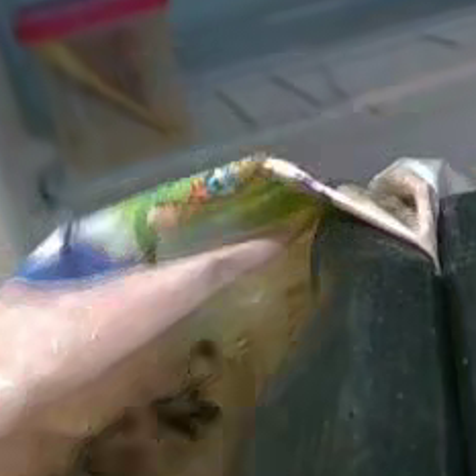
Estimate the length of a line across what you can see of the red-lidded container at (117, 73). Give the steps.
Physical size ~ 5.7 cm
Edges: (47, 95), (174, 56)
Apparent size = sqrt((174 - 47)**2 + (95 - 56)**2) = 133 px
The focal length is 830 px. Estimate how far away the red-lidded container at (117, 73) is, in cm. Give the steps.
Distance = focal length * physical size / apparent size = 830 * 5.7 / 133 = 35.6 cm
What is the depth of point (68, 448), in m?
0.091
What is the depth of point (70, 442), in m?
0.090
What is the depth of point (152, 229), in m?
0.094
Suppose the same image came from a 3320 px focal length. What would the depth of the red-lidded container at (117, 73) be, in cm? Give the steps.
Distance = focal length * physical size / apparent size = 3320 * 5.7 / 133 = 142.3 cm
